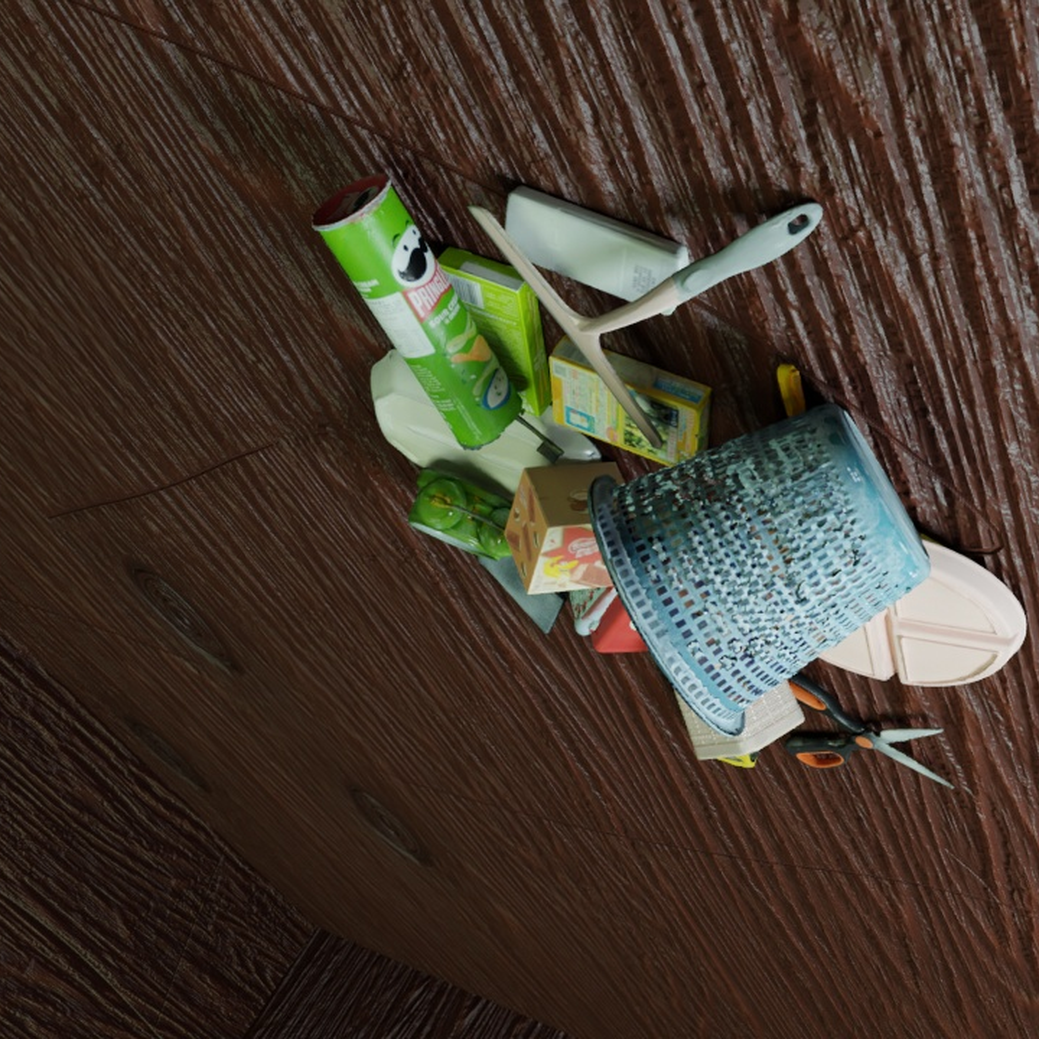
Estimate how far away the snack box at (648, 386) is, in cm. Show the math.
Edge pixels: (550, 376), (708, 434)
Physical size parallel to the image plane ≈ 14.3 cm
Apparent size = sqrt((708 - 550)^2 + (434 - 376)^2) = 168 px
Focal length ≈ 1320 px
Distance from the camera = focal length * physical size / apparent size = 1320 * 14.3 / 168 = 112.4 cm
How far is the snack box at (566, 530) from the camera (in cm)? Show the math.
Edge pixels: (563, 463), (563, 592)
Physical size parallel to the image plane ≈ 11.9 cm
Apparent size = 592 - 463 = 129 px
Distance from the camera = focal length * physical size / apparent size = 1320 * 11.9 / 129 = 121.8 cm
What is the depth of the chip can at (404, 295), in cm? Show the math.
Edge pixels: (341, 190), (502, 434)
Physical size parallel to the image plane ≈ 24.1 cm
Apparent size = sqrt((502 - 341)^2 + (434 - 190)^2) = 292 px
Distance from the camera = focal length * physical size / apparent size = 1320 * 24.1 / 292 = 108.9 cm
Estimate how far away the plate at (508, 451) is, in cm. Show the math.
Edge pixels: (375, 365), (598, 459)
Physical size parallel to the image plane ≈ 23.6 cm
Apparent size = sqrt((598 - 375)^2 + (459 - 365)^2) = 242 px
Distance from the camera = focal length * physical size / apparent size = 1320 * 23.6 / 242 = 128.7 cm
